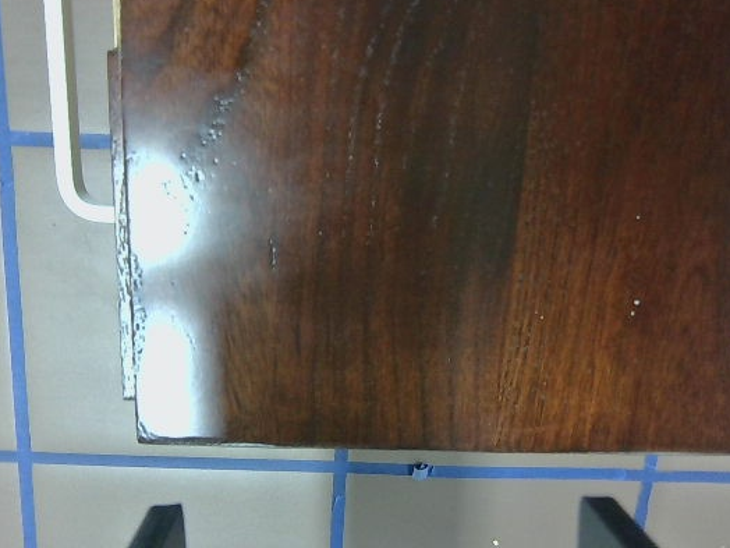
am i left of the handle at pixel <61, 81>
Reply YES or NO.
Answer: NO
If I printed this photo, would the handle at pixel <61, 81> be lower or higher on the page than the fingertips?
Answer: higher
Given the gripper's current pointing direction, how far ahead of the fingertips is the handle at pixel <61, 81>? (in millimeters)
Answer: 127 mm
